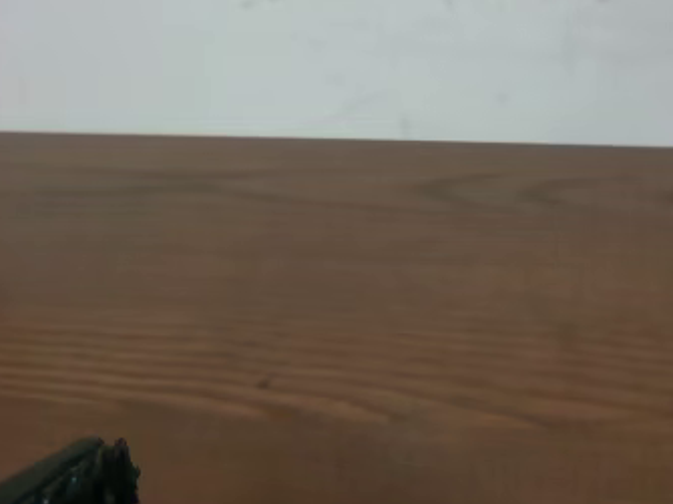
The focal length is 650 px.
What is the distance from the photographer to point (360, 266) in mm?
435

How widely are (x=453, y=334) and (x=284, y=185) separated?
0.23 m

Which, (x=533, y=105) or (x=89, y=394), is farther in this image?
(x=533, y=105)

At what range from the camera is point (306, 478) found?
0.966ft

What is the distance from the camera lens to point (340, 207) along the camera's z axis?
505mm

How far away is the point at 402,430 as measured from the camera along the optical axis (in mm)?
312

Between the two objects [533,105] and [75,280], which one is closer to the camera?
[75,280]

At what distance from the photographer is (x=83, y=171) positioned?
58.8 centimetres

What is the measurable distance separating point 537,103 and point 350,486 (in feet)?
1.30

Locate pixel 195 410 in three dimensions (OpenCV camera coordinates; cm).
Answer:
(-6.8, 7.9, 33.6)

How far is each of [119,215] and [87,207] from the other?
0.111ft

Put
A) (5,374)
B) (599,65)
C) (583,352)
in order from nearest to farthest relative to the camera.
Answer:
(583,352), (5,374), (599,65)

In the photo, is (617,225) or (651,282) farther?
(617,225)

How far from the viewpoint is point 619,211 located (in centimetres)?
47.0

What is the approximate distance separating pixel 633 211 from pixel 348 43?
0.28 meters

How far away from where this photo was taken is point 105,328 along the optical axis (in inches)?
15.74

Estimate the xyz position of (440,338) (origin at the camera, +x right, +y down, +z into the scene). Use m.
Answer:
(0.060, 0.049, 0.367)

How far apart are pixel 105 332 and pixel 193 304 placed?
51mm

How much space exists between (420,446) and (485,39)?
1.218 ft

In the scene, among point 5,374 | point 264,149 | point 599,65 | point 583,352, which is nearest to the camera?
point 583,352

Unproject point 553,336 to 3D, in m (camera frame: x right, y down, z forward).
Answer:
(0.124, 0.048, 0.360)

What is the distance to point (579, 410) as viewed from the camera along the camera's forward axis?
312mm

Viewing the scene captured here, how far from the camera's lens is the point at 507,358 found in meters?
0.35
